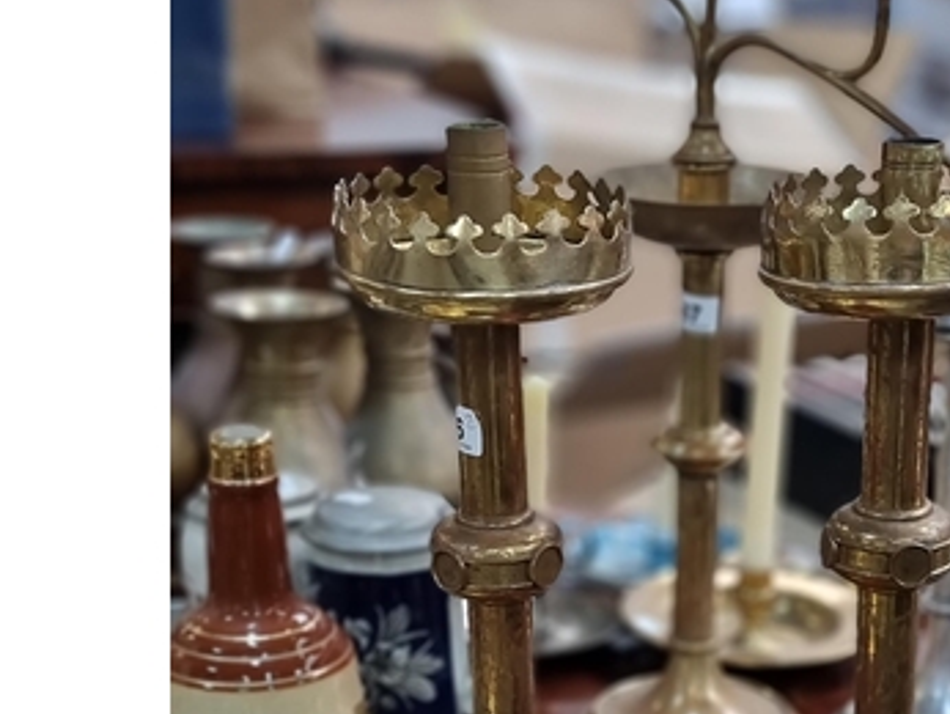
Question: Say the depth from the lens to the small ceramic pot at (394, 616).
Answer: 130.8 centimeters

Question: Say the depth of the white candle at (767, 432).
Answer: 155.0 centimeters

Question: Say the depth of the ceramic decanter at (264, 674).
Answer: 121.5 centimeters

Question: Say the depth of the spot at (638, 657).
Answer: 153.3 centimeters

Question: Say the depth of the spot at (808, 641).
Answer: 153.5 centimeters

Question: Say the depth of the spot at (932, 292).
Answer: 105.2 centimeters

